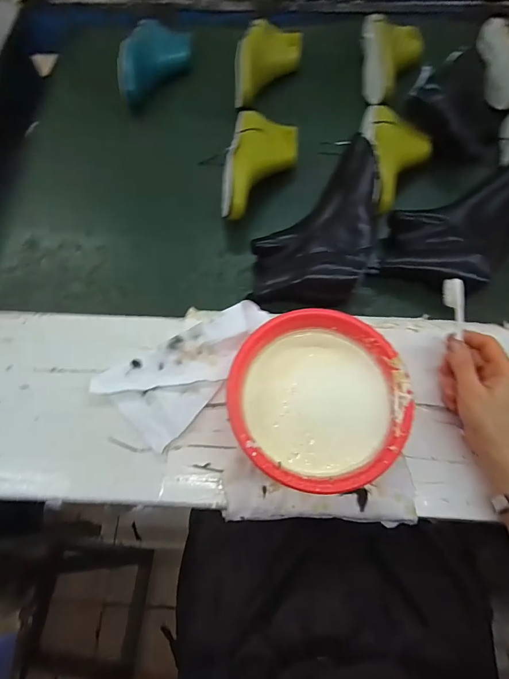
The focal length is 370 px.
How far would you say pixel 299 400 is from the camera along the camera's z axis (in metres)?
0.417

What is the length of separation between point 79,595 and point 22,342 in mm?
889

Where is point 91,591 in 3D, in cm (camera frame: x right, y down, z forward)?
(-45.2, 69.7, 101.8)

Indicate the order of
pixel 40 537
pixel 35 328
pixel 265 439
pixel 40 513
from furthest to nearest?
pixel 40 537, pixel 40 513, pixel 35 328, pixel 265 439

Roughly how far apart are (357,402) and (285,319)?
0.123 metres

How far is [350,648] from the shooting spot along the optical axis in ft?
1.228

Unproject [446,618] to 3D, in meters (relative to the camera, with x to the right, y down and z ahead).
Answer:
(0.213, 0.310, 0.408)

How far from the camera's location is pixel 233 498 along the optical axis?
41.6 centimetres

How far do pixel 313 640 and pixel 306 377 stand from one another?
26.9 centimetres

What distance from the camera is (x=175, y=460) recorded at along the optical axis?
437 millimetres

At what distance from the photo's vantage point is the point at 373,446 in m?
0.389

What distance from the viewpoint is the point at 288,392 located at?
0.419 meters

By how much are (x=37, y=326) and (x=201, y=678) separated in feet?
1.506

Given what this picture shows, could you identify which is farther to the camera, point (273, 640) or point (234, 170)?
point (234, 170)

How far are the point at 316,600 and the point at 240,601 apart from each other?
84 millimetres

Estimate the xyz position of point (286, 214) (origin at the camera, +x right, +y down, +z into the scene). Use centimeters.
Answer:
(5.9, -23.2, 68.3)

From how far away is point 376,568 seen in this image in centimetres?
43.3

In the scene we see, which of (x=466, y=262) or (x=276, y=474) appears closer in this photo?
(x=276, y=474)

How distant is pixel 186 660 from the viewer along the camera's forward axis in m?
0.413

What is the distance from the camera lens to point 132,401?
0.460m

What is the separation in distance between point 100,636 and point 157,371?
964mm

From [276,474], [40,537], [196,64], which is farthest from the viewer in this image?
[40,537]
